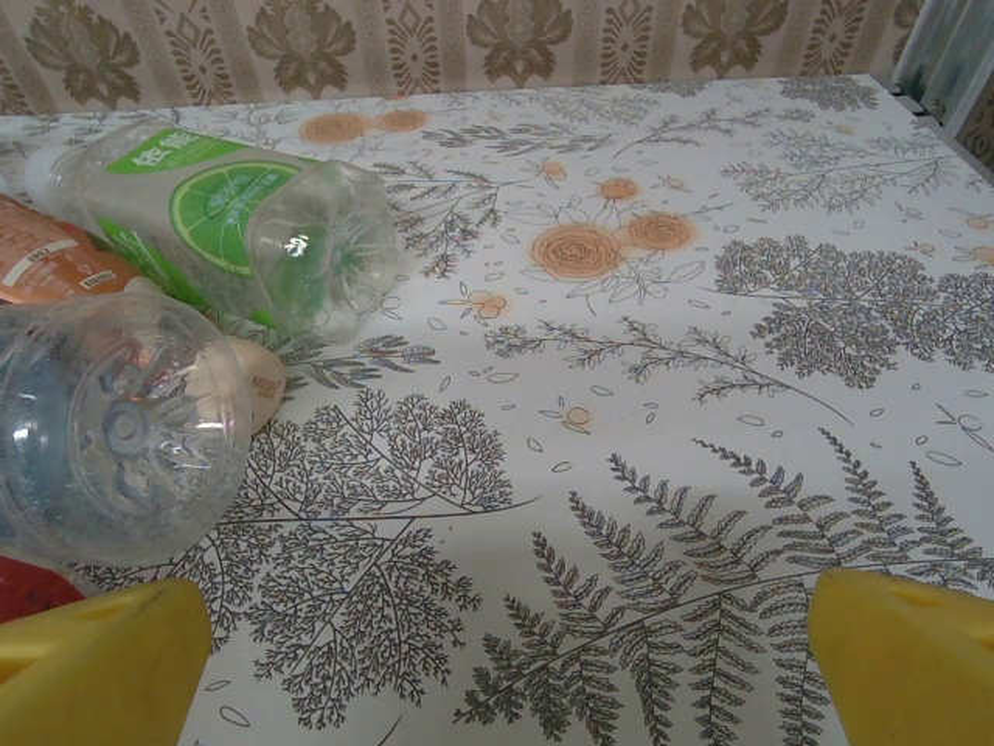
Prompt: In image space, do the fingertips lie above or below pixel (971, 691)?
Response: The fingertips appear above pixel (971, 691) in the photo.

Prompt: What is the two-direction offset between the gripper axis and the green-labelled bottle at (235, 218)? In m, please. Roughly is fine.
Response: Shift 0.09 meters left and 0.03 meters up.

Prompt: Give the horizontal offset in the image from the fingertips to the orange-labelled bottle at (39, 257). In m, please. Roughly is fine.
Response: Probably 0.15 meters left.

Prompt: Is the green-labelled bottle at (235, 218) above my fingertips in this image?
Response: Yes.

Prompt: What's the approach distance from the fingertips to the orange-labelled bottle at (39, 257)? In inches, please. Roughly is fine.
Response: 5 inches in the pointing direction.

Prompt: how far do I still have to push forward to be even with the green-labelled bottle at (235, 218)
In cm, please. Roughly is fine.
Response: Approx. 14 centimeters.

